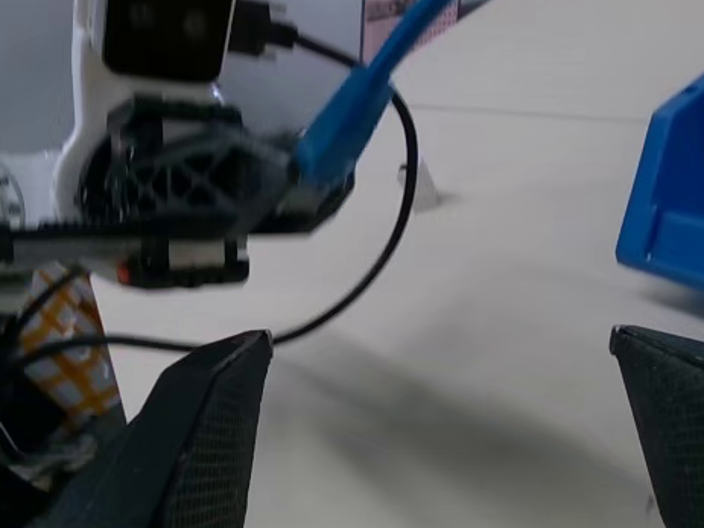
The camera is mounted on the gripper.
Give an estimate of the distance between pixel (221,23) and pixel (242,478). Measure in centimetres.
17.5 centimetres.
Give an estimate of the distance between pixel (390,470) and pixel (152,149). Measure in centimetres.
16.1 centimetres.
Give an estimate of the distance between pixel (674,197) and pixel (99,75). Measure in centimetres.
22.0 centimetres.
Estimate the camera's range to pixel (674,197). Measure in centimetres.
23.9 centimetres.
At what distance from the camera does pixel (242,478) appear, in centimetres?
8.2 centimetres.
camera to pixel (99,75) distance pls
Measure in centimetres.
20.4 centimetres.
